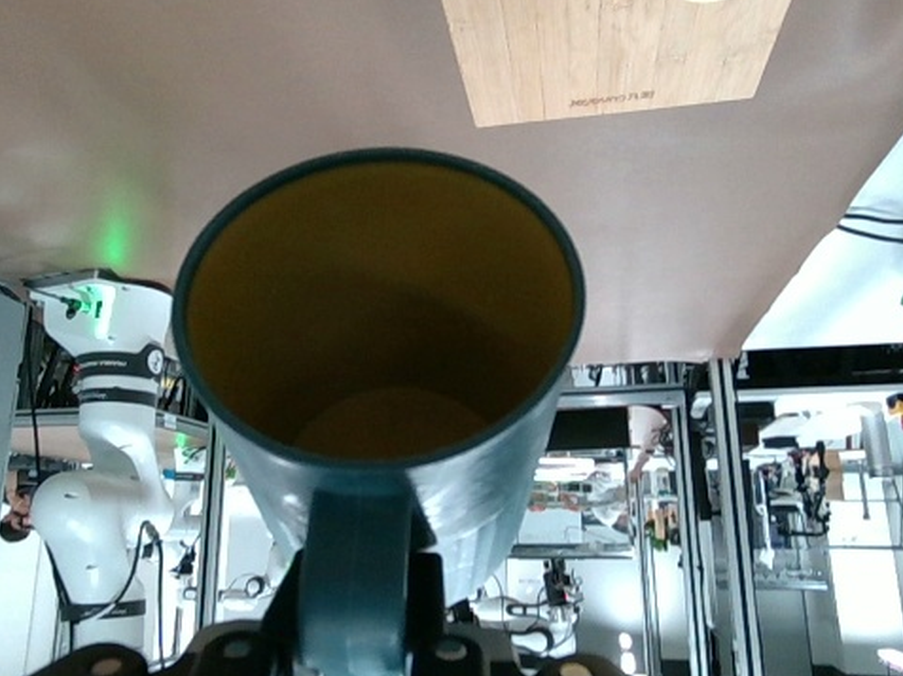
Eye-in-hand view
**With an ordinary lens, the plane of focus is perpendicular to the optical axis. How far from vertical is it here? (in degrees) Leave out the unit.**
15

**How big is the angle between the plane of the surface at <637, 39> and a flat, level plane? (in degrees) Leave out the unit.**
0

